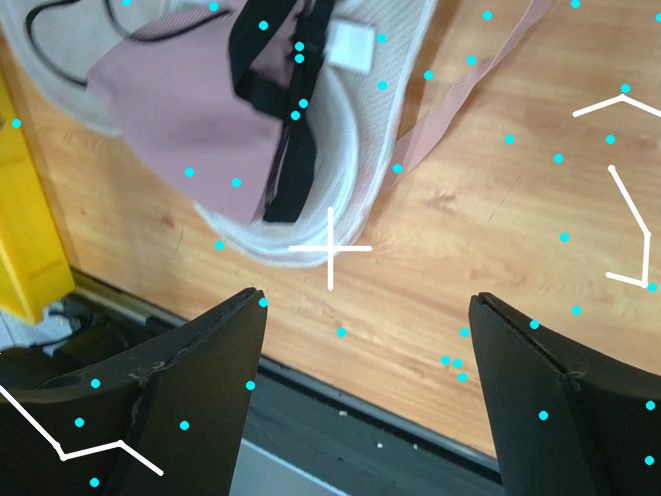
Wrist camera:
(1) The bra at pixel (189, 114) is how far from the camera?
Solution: about 28.6cm
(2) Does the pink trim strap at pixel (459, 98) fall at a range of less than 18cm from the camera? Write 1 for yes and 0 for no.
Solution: 0
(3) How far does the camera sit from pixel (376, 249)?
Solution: about 31.2cm
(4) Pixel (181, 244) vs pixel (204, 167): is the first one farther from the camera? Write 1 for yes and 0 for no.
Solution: 1
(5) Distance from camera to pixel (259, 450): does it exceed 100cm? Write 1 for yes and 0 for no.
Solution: 0
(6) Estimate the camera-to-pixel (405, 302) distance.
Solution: about 32.0cm
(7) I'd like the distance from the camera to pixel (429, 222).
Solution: about 28.1cm
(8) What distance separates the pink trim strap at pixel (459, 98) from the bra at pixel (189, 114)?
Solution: about 16.6cm
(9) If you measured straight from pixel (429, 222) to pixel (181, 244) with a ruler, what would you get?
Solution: about 25.0cm
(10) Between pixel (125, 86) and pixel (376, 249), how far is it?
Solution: about 19.4cm
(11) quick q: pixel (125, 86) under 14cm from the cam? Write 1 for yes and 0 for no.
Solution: 0
